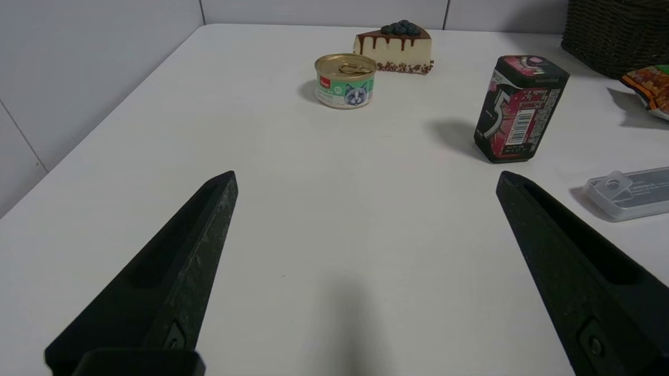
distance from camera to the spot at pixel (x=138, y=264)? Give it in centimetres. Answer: About 7.9 centimetres
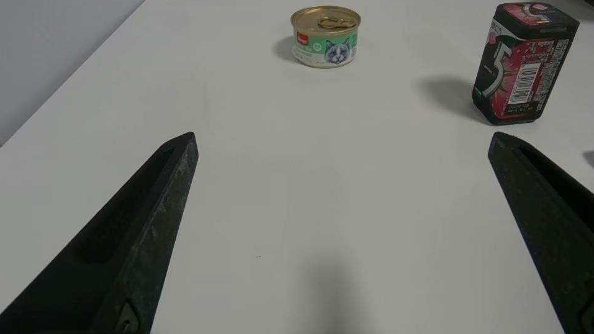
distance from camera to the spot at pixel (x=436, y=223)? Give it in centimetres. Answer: About 24.0 centimetres
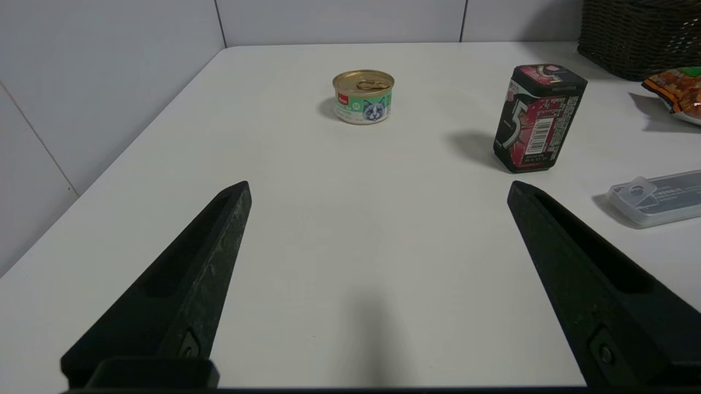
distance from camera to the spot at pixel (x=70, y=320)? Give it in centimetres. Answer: About 21.3 centimetres
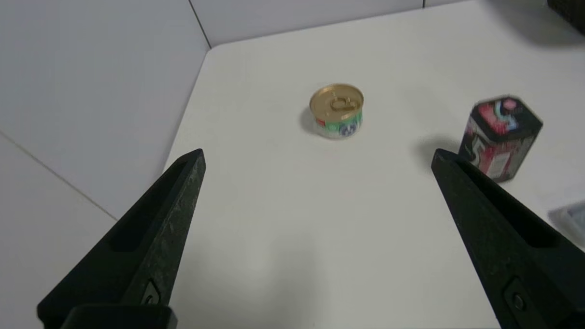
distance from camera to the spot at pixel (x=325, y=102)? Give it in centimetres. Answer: About 39.2 centimetres
